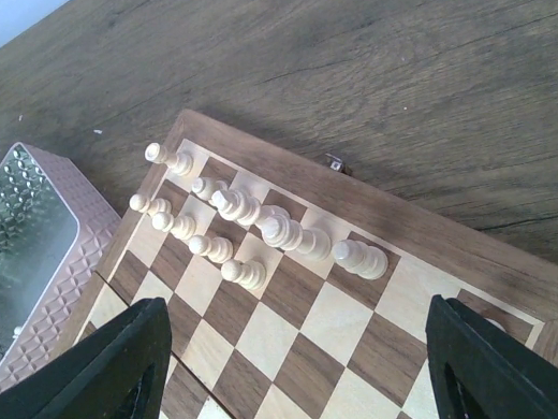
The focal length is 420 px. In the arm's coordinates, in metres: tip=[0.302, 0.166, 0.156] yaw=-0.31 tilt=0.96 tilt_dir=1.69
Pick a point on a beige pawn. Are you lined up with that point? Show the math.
Beige pawn: pixel (248, 274)
Spot straight below the gripper: (443, 339)
Error right in the image ≈ -0.092 m
Error up in the image ≈ 0.034 m
Image right, in the arm's axes = (cos(yaw), sin(yaw)) = (cos(-0.31), sin(-0.31)) = (0.952, -0.305)
Image up, in the arm's axes = (-sin(yaw), cos(yaw)) = (0.305, 0.952)
Move = error right × image right + error up × image up = -0.092 × (0.952, -0.305) + 0.034 × (0.305, 0.952) = (-0.077, 0.060) m
Goal = tip + move = (0.302, 0.166) + (-0.077, 0.060) = (0.225, 0.226) m
Distance to move = √((-0.077)² + 0.060²) = 0.098 m
Lined up (within 0.02 m)? 0.098 ≥ 0.02, so no
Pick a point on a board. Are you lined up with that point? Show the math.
Board: pixel (320, 349)
Spot straight below the gripper: (443, 339)
Error right in the image ≈ -0.056 m
Error up in the image ≈ -0.005 m
Image right, in the arm's axes = (cos(yaw), sin(yaw)) = (cos(-0.31), sin(-0.31)) = (0.952, -0.305)
Image up, in the arm's axes = (-sin(yaw), cos(yaw)) = (0.305, 0.952)
Move = error right × image right + error up × image up = -0.056 × (0.952, -0.305) + (-0.005) × (0.305, 0.952) = (-0.055, 0.012) m
Goal = tip + move = (0.302, 0.166) + (-0.055, 0.012) = (0.247, 0.178) m
Distance to move = √((-0.055)² + 0.012²) = 0.056 m
Lined up (within 0.02 m)? 0.056 ≥ 0.02, so no
